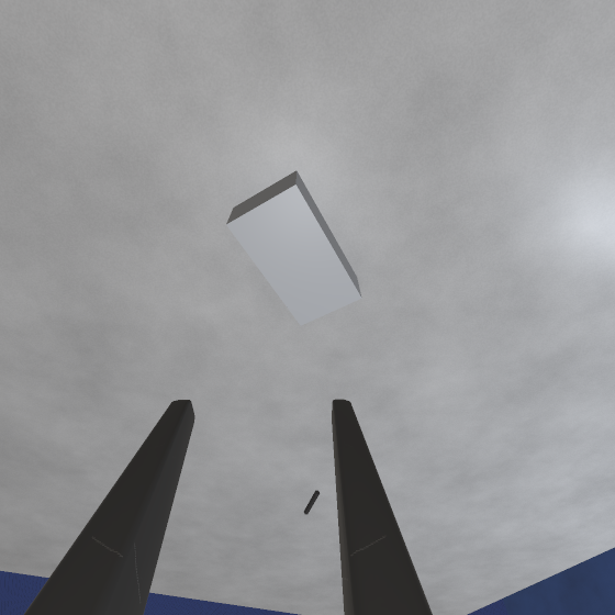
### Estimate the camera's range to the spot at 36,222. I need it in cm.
about 16.6 centimetres

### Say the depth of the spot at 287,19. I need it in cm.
about 12.5 centimetres

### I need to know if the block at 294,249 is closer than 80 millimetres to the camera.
no

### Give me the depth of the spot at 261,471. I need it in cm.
about 28.5 centimetres

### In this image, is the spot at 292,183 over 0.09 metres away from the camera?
yes

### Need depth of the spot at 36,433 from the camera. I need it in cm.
about 25.5 centimetres

